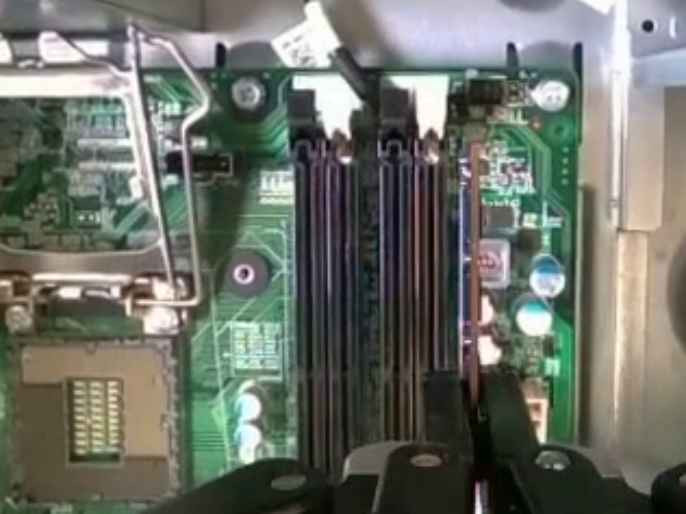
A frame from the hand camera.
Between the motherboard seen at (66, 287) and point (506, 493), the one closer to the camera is point (506, 493).
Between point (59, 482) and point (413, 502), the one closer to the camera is point (413, 502).
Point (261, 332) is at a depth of 21.5 centimeters.
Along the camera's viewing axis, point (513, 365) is 20.6 centimeters out.
